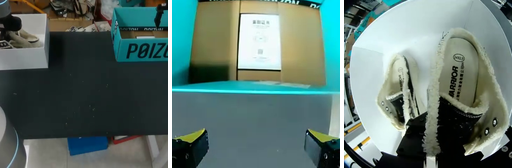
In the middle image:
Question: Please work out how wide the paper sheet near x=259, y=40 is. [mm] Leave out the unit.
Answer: 111

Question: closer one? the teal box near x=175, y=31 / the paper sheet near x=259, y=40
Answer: teal box

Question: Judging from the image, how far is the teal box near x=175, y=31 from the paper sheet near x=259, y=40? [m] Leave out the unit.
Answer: 0.220

